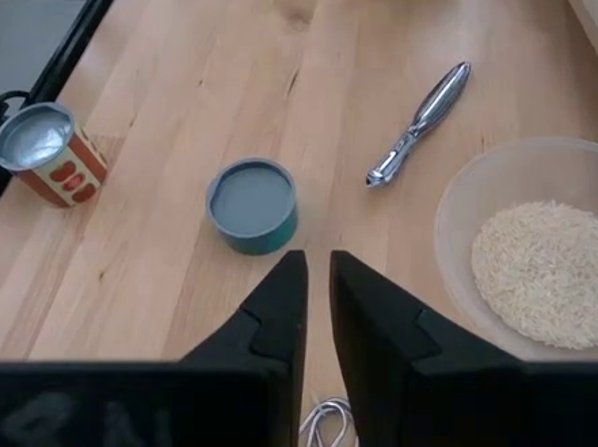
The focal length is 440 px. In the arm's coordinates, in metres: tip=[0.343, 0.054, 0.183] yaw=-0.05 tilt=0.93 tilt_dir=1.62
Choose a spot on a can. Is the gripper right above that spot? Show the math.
Can: at (44, 149)
Going straight down, the gripper lands at: (334, 397)
Error right in the image ~ -0.207 m
Error up in the image ~ 0.166 m
Image right, in the arm's axes = (cos(yaw), sin(yaw)) = (cos(-0.05), sin(-0.05)) = (0.999, -0.050)
Image up, in the arm's axes = (-sin(yaw), cos(yaw)) = (0.050, 0.999)
Move = error right * image right + error up * image up = -0.207 * (0.999, -0.050) + 0.166 * (0.050, 0.999) = (-0.198, 0.176) m
Target = tip + move = (0.343, 0.054) + (-0.198, 0.176) = (0.145, 0.230) m
Length of the move = sqrt((-0.198)**2 + 0.176**2) = 0.265 m
Lined up (within 0.02 m)? 0.265 >= 0.02, so no
